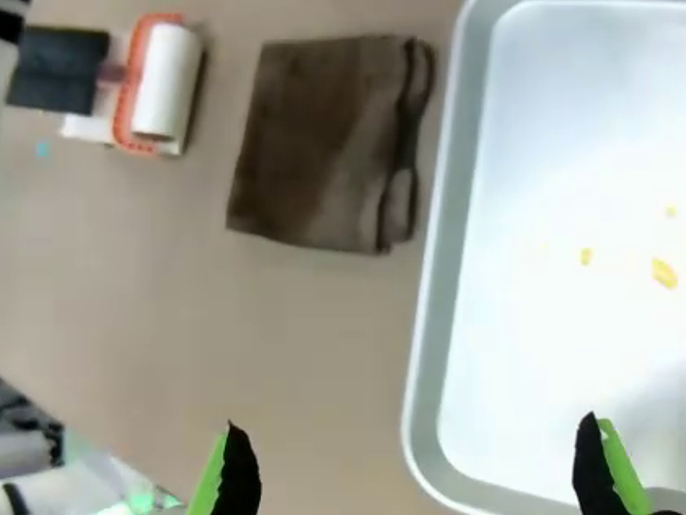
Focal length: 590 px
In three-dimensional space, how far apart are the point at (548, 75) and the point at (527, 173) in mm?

Just about 67 mm.

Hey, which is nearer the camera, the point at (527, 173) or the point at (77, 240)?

the point at (527, 173)

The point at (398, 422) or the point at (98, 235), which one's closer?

Looks like the point at (398, 422).

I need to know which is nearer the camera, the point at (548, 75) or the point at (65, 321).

Looks like the point at (548, 75).

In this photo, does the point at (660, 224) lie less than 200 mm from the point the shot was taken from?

nope

